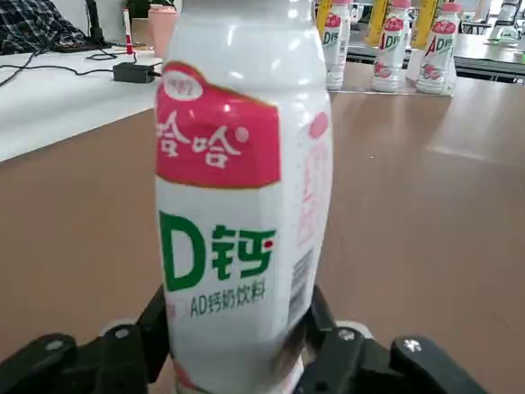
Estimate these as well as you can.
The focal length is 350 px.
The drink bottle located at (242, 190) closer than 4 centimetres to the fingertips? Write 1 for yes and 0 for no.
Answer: 0
